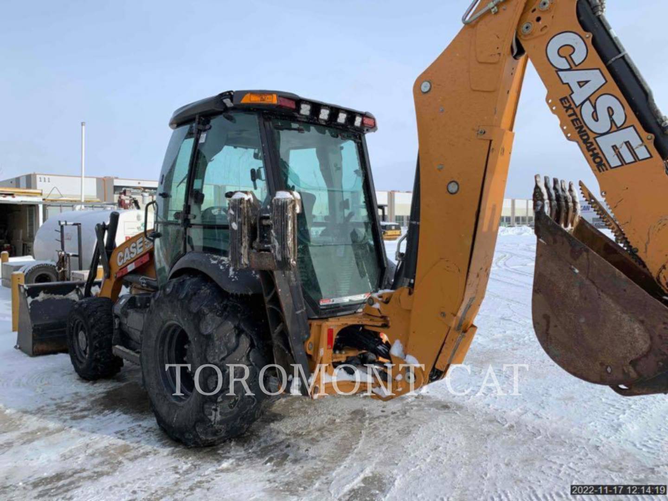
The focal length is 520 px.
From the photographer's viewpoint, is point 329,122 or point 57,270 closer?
point 329,122

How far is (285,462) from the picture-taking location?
3441 millimetres

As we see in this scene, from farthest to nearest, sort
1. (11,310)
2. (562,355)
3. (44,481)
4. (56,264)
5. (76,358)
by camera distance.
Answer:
(56,264) > (11,310) > (76,358) > (44,481) > (562,355)

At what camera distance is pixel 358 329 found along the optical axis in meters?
3.66

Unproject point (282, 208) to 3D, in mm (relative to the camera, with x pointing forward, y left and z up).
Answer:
(3000, 295, 239)

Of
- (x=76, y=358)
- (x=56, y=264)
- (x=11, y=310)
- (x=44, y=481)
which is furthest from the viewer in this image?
(x=56, y=264)

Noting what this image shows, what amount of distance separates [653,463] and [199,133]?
12.9 feet

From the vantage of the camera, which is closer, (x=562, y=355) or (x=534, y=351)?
(x=562, y=355)

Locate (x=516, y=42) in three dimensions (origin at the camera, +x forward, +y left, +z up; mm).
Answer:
(2707, -947, 1079)

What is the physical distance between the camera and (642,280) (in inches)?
103

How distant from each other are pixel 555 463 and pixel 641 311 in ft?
4.84

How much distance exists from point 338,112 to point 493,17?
1496 millimetres

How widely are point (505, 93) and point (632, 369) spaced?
150cm

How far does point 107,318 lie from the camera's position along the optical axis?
207 inches

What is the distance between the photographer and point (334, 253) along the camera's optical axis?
3887 millimetres

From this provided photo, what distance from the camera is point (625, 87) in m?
2.42

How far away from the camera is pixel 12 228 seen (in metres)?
18.8

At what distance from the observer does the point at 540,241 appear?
8.86 ft

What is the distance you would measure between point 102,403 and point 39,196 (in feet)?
44.9

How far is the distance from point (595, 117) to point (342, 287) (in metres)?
2.02

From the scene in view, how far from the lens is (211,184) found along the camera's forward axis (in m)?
4.07

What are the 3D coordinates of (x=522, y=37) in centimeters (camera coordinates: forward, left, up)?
(266, -96, 109)

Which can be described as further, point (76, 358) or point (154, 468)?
point (76, 358)
